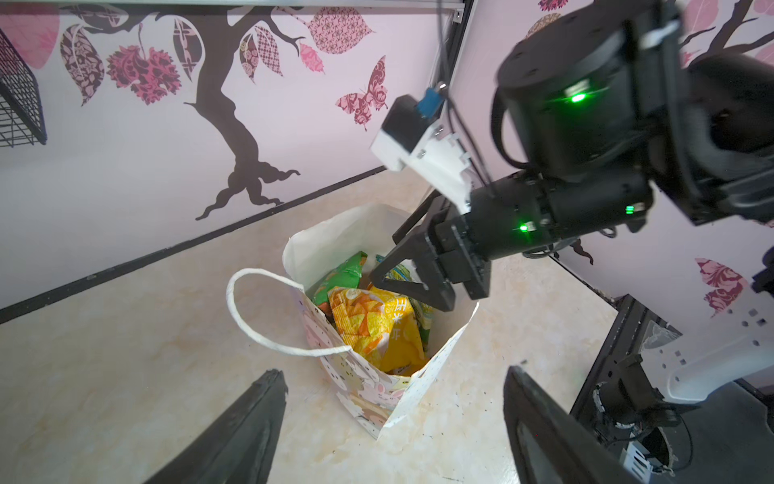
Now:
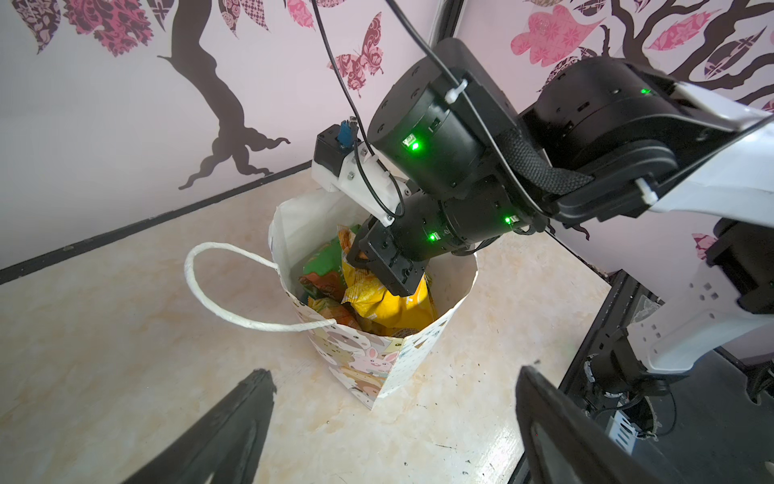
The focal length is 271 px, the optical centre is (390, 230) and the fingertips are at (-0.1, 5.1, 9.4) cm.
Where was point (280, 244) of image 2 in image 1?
[292, 272]
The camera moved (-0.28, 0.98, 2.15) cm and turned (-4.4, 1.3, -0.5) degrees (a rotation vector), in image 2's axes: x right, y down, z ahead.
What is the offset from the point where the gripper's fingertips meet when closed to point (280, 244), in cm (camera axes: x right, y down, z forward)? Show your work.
Match in image 1: (292, 272)
Lens distortion: small
With the camera's turn undone = (292, 272) rotated by (4.4, -1.3, 0.5) degrees = (286, 250)
Shift in x = 286 - 280 = 6 px, too small to triangulate
Depth by eye ~ 30.2 cm
Right of the camera = (x - centre x) * depth / focal length = (280 - 390) * 30.2 / 271 = -12.3 cm
Down from the camera = (y - centre y) * depth / focal length = (244 - 230) * 30.2 / 271 = 1.6 cm
From the fingertips = (right, down, depth) - fingertips = (-12.3, 1.6, 30.2) - (-0.1, 5.1, 9.4) = (-12.2, -3.5, 20.8) cm
Between the fingers? no
